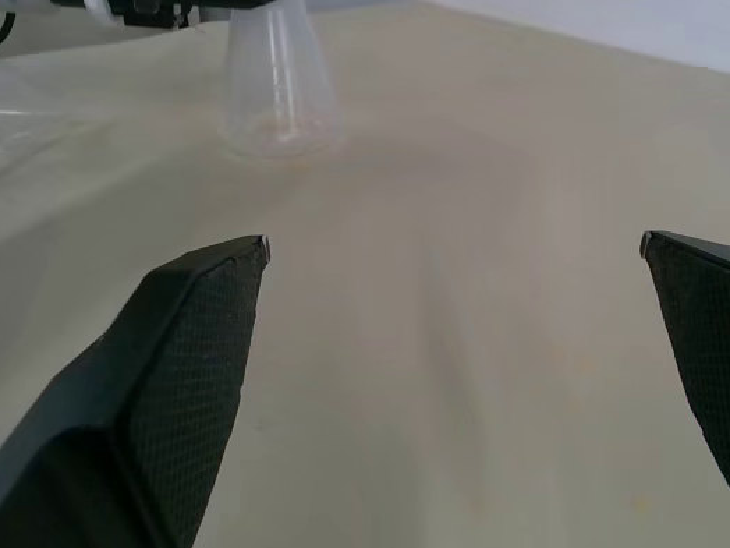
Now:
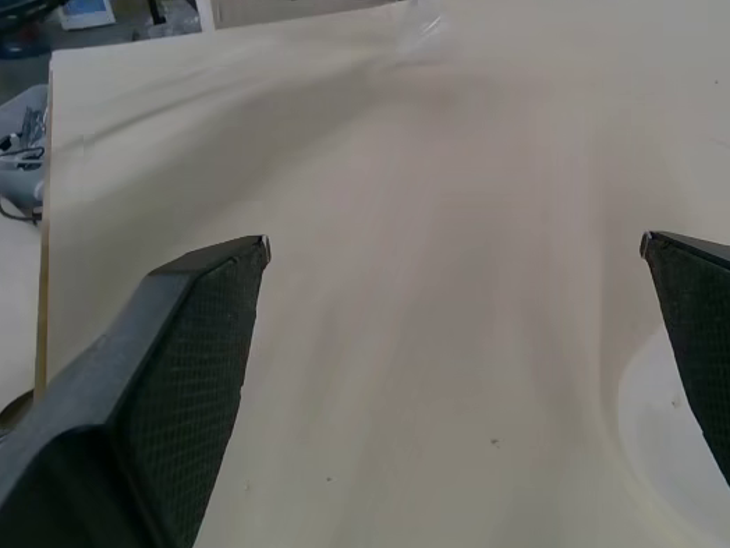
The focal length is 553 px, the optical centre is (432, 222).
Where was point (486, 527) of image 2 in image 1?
[270, 524]
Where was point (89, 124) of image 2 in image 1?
out of view
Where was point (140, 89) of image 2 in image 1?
out of view
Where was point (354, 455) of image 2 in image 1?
hidden
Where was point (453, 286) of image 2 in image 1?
hidden
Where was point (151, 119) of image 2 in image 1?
out of view
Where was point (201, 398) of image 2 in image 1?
on the gripper
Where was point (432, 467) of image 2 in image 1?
hidden
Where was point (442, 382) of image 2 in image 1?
hidden
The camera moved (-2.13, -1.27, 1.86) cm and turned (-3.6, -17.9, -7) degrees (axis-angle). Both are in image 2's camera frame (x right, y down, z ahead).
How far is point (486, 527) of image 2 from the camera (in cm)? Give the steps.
Match in image 1: (270, 524)
Lens distortion: small
Corrected for the turn = (270, 524) rotated by (3.6, 17.9, 7) degrees = (418, 457)
Shift in y = 457 - 527 = -70 px
Pixels from centre = 457 - 222 = 235 px
Depth = (focal length * move down - pixels from centre * move ahead) / shift = (553 * (-1.27) - 235 * 1.86) / (-70) = (-702.31 - 437.1) / (-70) = -1139.41 / (-70) = 16.3 cm
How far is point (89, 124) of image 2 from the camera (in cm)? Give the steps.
Match in image 1: out of view, so can't triangulate
Estimated depth: about 39.4 cm
